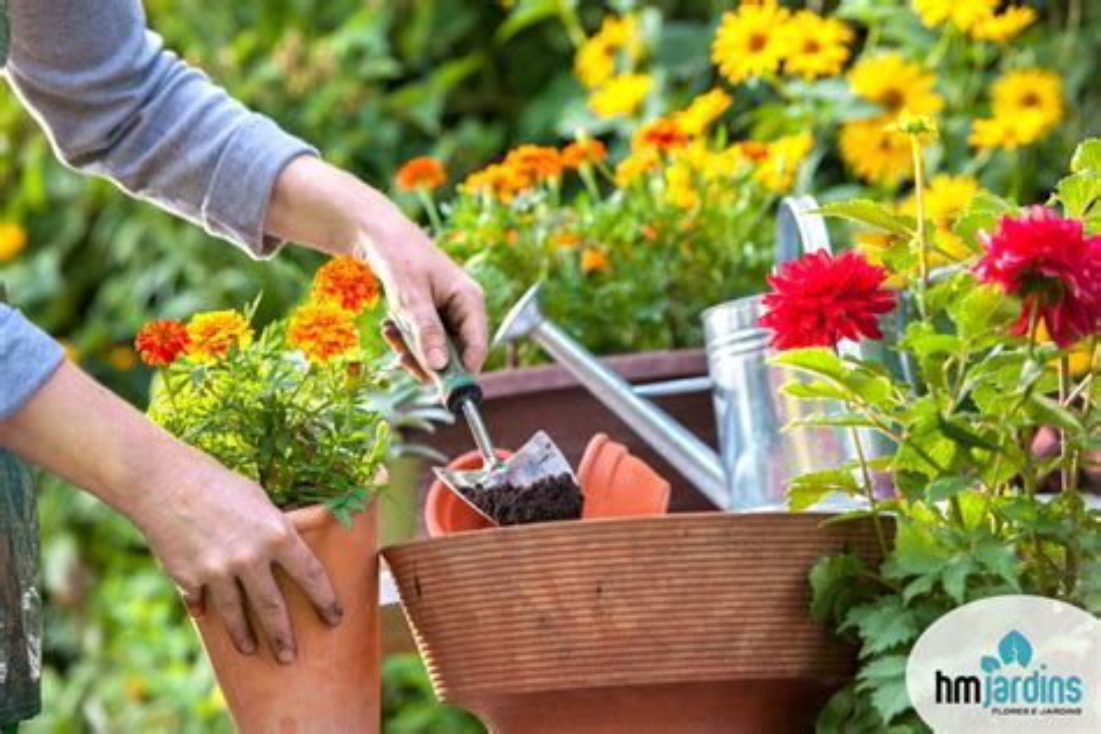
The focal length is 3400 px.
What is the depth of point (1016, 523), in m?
2.491
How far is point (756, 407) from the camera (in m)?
3.251
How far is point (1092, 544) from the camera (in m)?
2.458
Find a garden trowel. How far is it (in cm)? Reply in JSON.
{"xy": [509, 477], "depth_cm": 275.3}
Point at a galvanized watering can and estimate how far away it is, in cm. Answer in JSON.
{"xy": [730, 386], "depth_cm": 328.3}
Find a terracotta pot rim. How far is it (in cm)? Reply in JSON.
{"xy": [609, 521], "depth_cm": 250.2}
